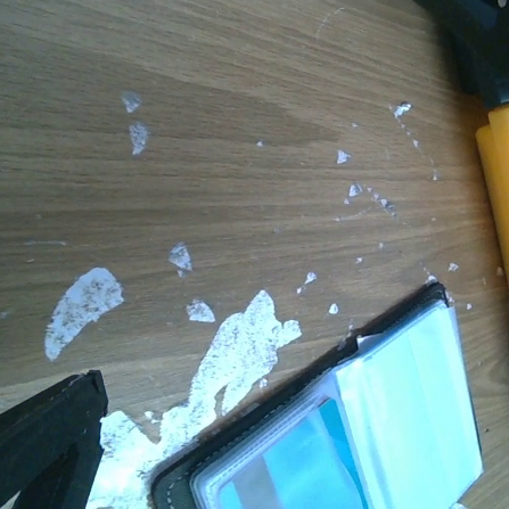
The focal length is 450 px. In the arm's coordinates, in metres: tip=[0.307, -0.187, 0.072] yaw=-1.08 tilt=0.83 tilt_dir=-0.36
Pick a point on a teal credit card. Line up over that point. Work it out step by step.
Teal credit card: pixel (306, 469)
Going straight down, the gripper lands at: (187, 358)
Gap right in the image ≈ 0.040 m
Gap up in the image ≈ -0.043 m
Image right, in the arm's axes = (cos(yaw), sin(yaw)) = (cos(-1.08), sin(-1.08)) = (0.471, -0.882)
Image up, in the arm's axes = (-sin(yaw), cos(yaw)) = (0.882, 0.471)
Move = gap right × image right + gap up × image up = 0.040 × (0.471, -0.882) + (-0.043) × (0.882, 0.471) = (-0.019, -0.056) m
New position = tip + move = (0.307, -0.187) + (-0.019, -0.056) = (0.288, -0.243) m
Length of the move = √((-0.019)² + (-0.056)²) = 0.059 m
Lined up before moving (within 0.02 m)? 0.059 ≥ 0.02, so no
